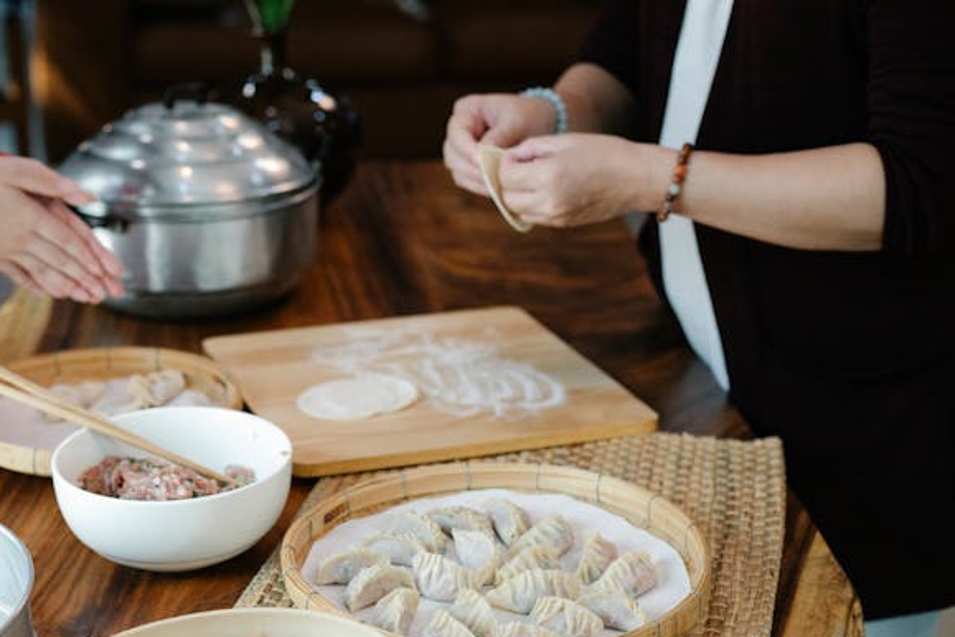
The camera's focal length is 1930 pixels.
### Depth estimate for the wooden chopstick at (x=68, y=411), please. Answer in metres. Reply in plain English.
Somewhere near 1.45 m.

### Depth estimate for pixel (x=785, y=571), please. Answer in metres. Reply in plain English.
Somewhere near 1.42 m.

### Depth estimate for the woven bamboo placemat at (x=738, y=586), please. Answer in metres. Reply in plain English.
Somewhere near 1.39 m.

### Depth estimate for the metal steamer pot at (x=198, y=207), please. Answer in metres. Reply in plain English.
Somewhere near 1.82 m.

